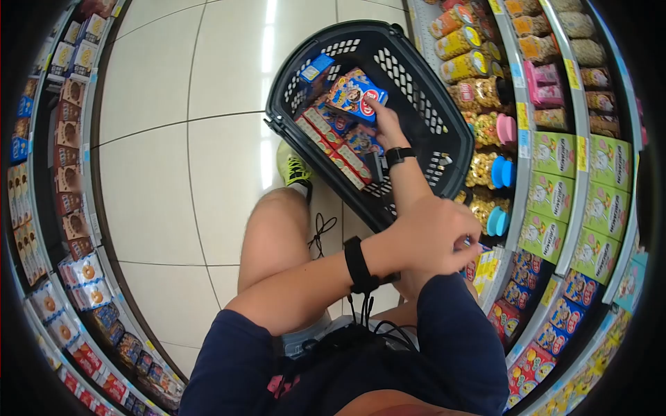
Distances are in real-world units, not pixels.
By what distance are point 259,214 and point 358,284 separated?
0.632ft

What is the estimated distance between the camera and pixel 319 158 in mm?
392

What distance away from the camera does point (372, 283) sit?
231 mm

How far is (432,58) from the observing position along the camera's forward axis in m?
0.66

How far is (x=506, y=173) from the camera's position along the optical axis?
458mm

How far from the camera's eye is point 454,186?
48.2 centimetres

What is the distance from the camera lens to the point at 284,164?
2.348ft

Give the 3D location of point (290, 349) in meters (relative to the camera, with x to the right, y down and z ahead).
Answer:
(-0.072, 0.283, 0.322)

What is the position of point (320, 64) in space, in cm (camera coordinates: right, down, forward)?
(-1.9, -30.3, 41.3)

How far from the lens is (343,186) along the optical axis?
0.41m

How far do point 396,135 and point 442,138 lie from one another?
0.22m

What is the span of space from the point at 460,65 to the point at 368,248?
0.75 m

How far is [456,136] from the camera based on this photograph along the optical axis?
1.572 ft

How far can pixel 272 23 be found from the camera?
9.650ft

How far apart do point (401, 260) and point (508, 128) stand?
0.56 metres

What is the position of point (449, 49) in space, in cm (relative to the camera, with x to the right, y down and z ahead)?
(47.1, -58.2, 57.6)
